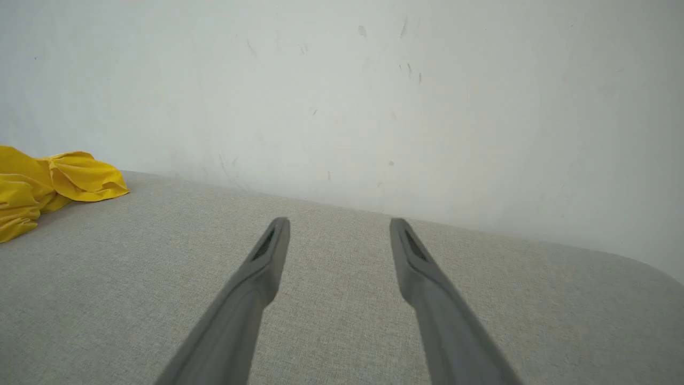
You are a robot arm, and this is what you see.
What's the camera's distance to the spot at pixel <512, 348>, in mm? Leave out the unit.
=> 224
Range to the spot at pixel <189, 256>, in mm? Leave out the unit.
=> 304
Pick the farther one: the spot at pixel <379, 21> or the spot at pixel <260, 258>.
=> spot at pixel <379, 21>
